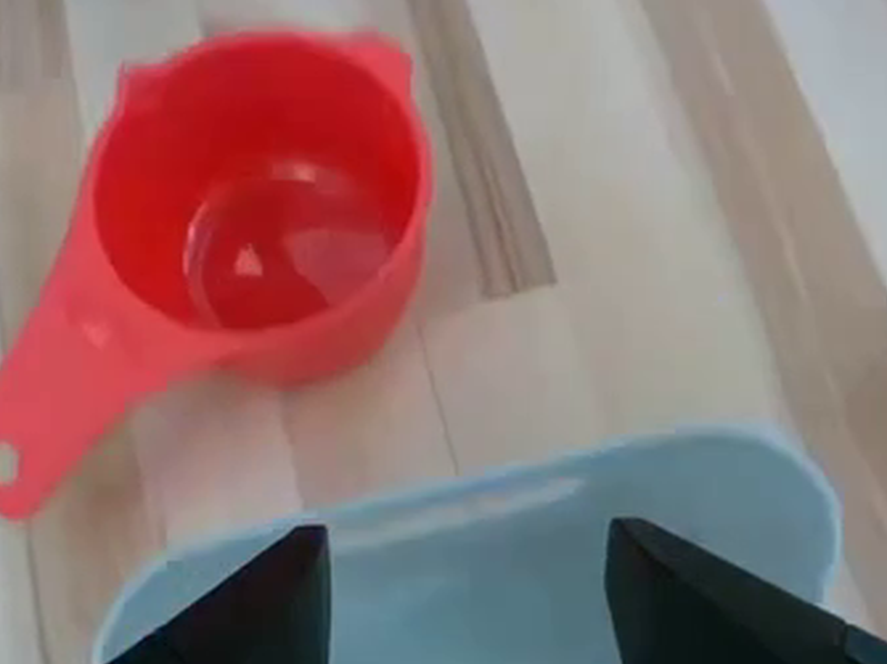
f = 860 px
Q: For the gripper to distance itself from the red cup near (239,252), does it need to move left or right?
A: right
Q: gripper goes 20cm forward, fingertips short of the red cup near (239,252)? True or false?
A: false
